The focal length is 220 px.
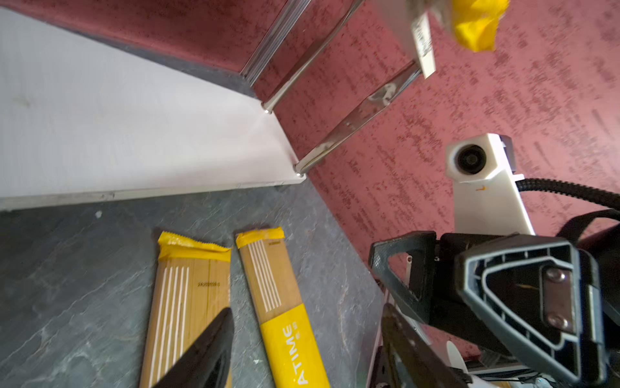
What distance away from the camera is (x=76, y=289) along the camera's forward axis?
20.1 centimetres

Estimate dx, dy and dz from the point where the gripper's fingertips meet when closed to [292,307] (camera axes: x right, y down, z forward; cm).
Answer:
(-2.3, 11.0, 23.4)

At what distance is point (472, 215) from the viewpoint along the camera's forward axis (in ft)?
0.58

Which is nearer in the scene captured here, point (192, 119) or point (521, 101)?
point (192, 119)

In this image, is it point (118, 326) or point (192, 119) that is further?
point (192, 119)

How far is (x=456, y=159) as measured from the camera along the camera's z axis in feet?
0.57

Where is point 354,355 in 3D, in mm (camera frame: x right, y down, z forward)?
(87, 284, 406)

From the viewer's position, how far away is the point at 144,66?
0.30 m

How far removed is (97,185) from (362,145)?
21.20 inches

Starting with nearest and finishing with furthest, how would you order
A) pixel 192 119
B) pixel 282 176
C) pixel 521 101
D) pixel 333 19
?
pixel 192 119 → pixel 282 176 → pixel 521 101 → pixel 333 19

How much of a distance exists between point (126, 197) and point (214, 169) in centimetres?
10.4

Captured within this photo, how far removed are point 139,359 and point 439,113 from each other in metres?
0.64

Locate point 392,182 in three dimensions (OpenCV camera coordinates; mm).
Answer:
(227, -25, 587)

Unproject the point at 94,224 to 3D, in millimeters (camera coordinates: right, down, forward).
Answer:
(-228, 32, 233)

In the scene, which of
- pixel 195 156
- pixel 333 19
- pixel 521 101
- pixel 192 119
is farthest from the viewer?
pixel 333 19

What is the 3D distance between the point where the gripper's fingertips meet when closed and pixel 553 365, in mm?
118

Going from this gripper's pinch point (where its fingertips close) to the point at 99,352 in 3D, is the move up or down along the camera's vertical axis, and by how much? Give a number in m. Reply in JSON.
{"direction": "down", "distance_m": 0.081}

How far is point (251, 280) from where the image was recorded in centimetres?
31.5

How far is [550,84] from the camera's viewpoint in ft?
1.37

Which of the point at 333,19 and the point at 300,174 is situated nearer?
the point at 300,174

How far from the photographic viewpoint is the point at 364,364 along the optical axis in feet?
1.35

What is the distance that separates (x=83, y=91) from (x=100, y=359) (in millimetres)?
244

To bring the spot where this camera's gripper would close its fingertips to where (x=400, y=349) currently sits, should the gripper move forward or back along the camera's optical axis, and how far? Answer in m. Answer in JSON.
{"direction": "back", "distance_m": 0.019}

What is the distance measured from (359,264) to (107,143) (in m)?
0.55

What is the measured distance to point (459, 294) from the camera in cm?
9.5

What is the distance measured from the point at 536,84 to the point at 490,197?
0.45 metres

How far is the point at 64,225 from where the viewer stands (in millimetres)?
216
